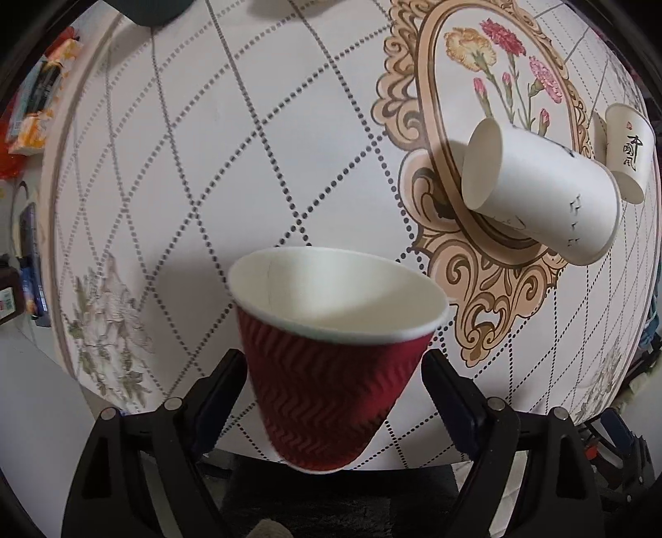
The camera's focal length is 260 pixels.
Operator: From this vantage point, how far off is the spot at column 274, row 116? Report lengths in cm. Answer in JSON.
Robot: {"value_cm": 12.7}
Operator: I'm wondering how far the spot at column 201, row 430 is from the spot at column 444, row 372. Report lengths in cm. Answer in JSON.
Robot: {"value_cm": 9.4}
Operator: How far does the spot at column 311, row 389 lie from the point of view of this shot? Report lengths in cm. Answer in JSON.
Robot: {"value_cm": 7.8}
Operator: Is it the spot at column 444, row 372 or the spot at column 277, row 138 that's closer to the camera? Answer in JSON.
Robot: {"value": "spot at column 444, row 372"}
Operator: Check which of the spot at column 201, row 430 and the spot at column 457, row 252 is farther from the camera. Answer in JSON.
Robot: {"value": "spot at column 457, row 252"}
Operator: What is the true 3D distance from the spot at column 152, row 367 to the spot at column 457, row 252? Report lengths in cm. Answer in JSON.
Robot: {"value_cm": 25.3}
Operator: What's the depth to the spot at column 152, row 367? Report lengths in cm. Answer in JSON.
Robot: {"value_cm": 16.9}
